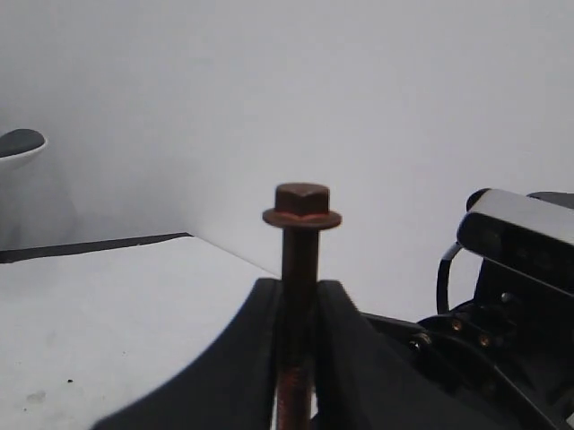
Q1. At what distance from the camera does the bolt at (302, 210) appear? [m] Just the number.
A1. 0.111

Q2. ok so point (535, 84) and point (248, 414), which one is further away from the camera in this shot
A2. point (535, 84)

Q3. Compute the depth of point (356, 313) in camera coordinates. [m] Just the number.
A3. 0.097

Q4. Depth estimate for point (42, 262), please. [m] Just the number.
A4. 0.588

